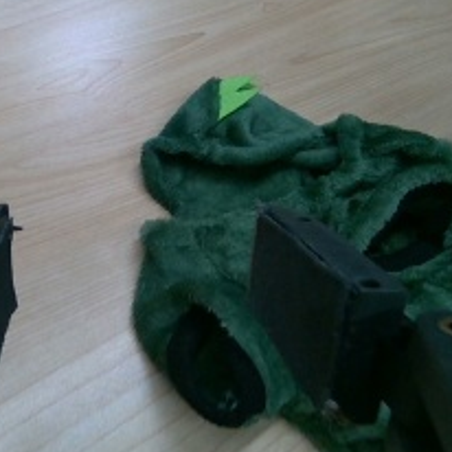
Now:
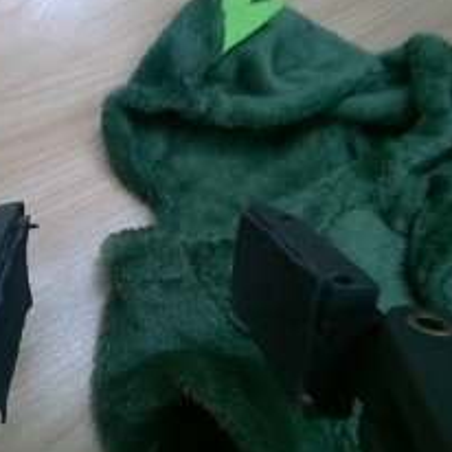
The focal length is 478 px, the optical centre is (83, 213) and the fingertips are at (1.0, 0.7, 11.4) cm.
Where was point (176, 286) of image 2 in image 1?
[186, 249]
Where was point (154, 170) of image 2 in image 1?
[174, 188]
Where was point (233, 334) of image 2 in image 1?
[221, 280]
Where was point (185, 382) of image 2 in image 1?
[193, 295]
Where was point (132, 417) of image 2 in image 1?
[157, 322]
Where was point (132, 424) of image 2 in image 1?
[157, 326]
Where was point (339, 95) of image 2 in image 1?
[292, 148]
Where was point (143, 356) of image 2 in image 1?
[165, 288]
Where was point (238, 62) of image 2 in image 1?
[227, 125]
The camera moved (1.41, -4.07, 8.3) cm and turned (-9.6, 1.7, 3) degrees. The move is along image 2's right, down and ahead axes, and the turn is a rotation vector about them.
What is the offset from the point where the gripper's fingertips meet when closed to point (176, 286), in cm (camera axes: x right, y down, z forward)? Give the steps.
Match in image 1: (186, 249)
Lens distortion: small
With the camera's turn undone = (186, 249) rotated by (9.6, -1.7, -3) degrees = (171, 164)
Disparity in y = 164 − 286 = -122 px
Pixels from centre = 164 − 213 = -49 px
Depth = (focal length × move down − pixels from centre × move ahead) / disparity = (478 × (-4.07) − (-49) × 8.3) / (-122) = (-1945.46 − (-406.7)) / (-122) = -1538.76 / (-122) = 12.6 cm
Right of the camera = (x − centre x) × depth / focal length = (176 − 83) × 12.6 / 478 = 2.5 cm
Down from the camera = (y − centre y) × depth / focal length = (286 − 213) × 12.6 / 478 = 1.9 cm
Offset = (right, down, depth) − fingertips = (2.5, 1.9, 12.6) − (1.0, 0.7, 11.4) = (1.5, 1.2, 1.2) cm
Between the fingers? maybe
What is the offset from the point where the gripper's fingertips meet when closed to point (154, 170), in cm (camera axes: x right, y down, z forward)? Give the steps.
Match in image 1: (174, 188)
Lens distortion: small
With the camera's turn undone = (174, 188) rotated by (9.6, -1.7, -3) degrees = (158, 102)
Disparity in y = 102 − 170 = -68 px
Pixels from centre = 102 − 213 = -111 px
Depth = (focal length × move down − pixels from centre × move ahead) / disparity = (478 × (-4.07) − (-111) × 8.3) / (-68) = (-1945.46 − (-921.3)) / (-68) = -1024.16 / (-68) = 15.1 cm
Right of the camera = (x − centre x) × depth / focal length = (154 − 83) × 15.1 / 478 = 2.2 cm
Down from the camera = (y − centre y) × depth / focal length = (170 − 213) × 15.1 / 478 = -1.4 cm
Offset = (right, down, depth) − fingertips = (2.2, -1.4, 15.1) − (1.0, 0.7, 11.4) = (1.2, -2.1, 3.7) cm
Between the fingers? no
